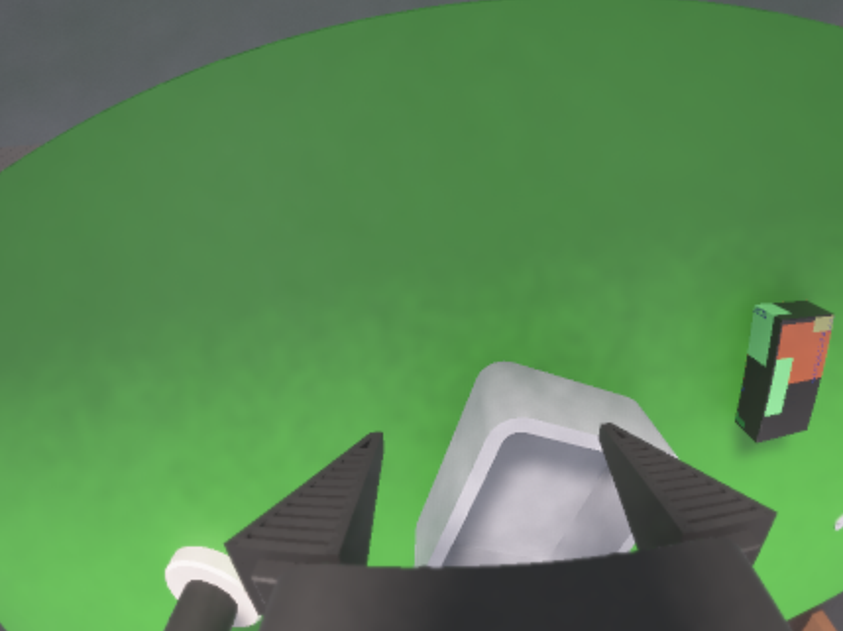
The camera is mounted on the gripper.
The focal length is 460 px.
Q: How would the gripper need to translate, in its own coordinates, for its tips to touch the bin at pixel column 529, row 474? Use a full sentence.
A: Measured from the fingertips in the gripper frame, the bin lies 3 cm right, 10 cm down and 11 cm forward.
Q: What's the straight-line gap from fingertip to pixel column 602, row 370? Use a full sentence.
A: The Euclidean distance from the gripper fingertips to pixel column 602, row 370 is 14 cm.
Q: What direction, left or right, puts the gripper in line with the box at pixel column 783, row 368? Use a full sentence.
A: Compared with the jaws, the box is off to the right.
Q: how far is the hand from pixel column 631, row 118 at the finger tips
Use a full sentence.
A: The gap between the jaw tips and pixel column 631, row 118 is about 18 cm.
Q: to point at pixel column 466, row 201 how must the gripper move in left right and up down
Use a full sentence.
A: The horizontal and vertical correction to target pixel column 466, row 201 is 1 cm left and 6 cm up.
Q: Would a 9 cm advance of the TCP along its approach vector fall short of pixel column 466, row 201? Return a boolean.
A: True
